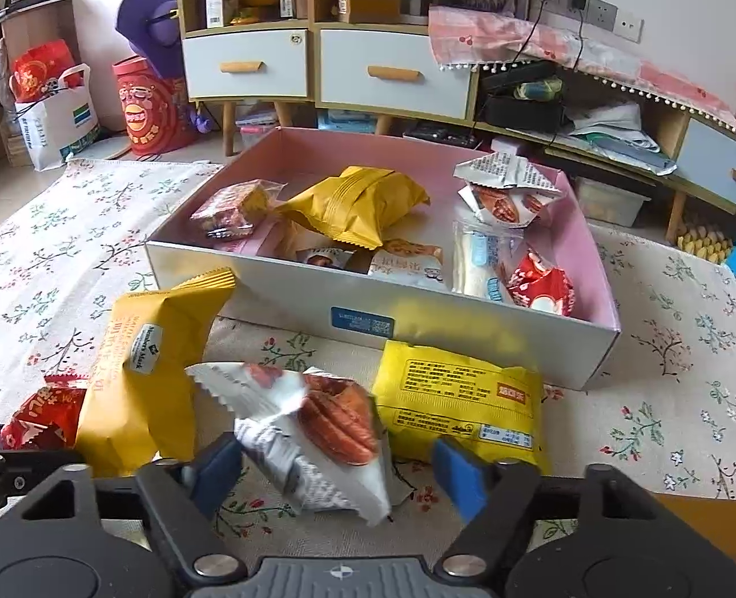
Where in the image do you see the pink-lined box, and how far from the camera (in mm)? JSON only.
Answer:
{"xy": [285, 291], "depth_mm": 211}

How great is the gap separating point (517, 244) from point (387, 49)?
811 millimetres

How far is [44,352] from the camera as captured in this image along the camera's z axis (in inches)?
8.35

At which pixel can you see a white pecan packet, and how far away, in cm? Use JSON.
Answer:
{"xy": [319, 439], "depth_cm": 11.7}

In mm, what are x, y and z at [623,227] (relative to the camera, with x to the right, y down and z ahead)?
(719, -217, 1029)

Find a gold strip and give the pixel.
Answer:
(707, 519)

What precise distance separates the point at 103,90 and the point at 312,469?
1.84 meters

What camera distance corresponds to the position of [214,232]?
0.24 m

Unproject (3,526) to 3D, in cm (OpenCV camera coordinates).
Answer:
(-6.3, 3.7, 4.4)

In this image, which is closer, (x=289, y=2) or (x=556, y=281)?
(x=556, y=281)

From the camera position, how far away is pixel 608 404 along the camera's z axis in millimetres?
203

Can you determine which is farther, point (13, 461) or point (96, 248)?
point (96, 248)

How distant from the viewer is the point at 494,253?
0.25 meters

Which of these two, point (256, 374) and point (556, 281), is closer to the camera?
point (256, 374)

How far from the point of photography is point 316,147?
1.171ft

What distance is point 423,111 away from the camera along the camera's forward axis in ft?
3.18

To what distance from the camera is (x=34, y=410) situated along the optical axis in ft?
0.49

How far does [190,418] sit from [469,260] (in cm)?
17.4

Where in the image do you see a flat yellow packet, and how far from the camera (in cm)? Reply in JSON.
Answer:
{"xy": [456, 399], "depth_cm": 17.5}

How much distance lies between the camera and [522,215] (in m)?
0.29

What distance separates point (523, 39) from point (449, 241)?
0.81m
